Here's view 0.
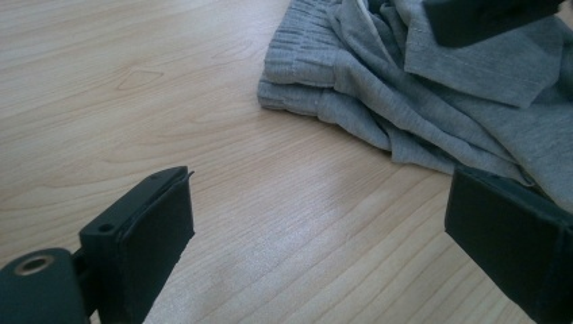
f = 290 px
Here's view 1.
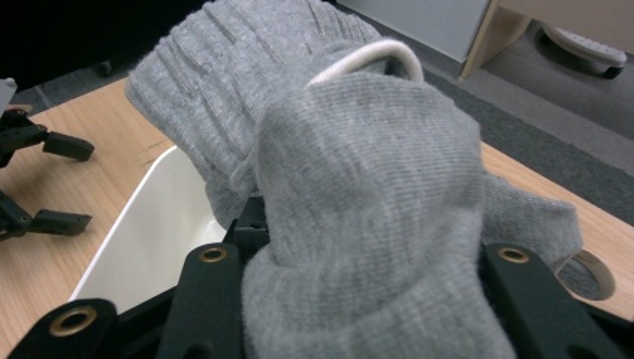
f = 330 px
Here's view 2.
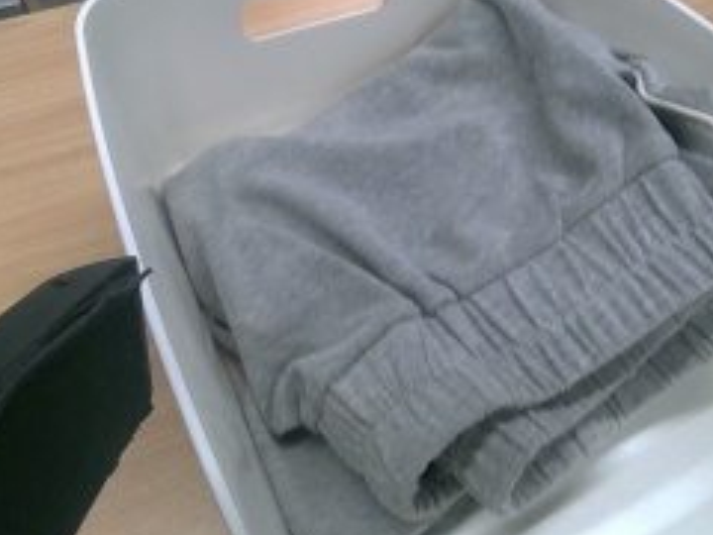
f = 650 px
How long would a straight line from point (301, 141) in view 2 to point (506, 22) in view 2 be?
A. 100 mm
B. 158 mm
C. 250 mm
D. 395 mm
A.
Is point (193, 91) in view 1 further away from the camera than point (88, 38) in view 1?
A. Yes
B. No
B.
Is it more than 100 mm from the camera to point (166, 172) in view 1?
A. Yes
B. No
A.
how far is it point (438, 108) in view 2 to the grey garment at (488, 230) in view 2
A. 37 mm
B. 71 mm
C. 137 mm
B.
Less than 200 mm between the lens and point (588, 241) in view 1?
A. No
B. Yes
A.
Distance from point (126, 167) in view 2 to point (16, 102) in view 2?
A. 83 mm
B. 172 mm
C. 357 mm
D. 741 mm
B.
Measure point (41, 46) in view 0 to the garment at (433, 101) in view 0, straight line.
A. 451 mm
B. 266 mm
B.
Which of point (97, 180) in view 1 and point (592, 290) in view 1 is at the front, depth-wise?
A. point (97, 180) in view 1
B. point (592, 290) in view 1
B.
